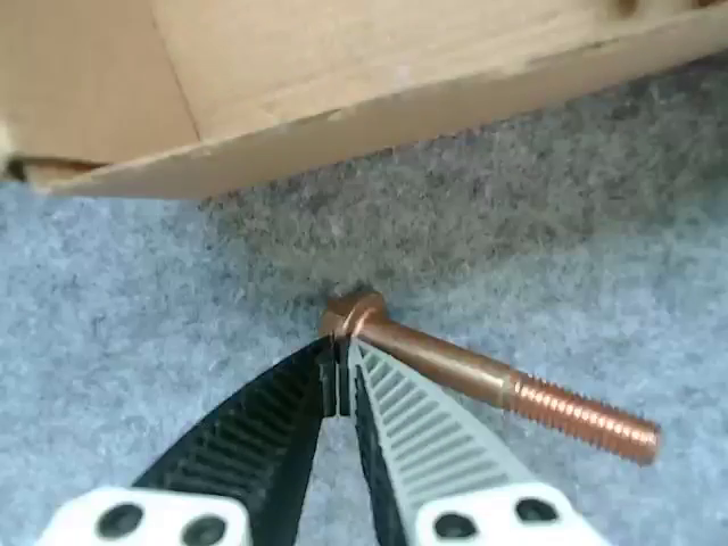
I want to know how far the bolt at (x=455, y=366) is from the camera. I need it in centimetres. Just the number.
11.1
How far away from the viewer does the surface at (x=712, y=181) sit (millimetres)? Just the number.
118
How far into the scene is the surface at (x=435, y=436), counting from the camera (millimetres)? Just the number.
92
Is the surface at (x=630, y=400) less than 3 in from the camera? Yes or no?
No.
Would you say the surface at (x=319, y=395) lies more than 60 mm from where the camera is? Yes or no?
Yes.
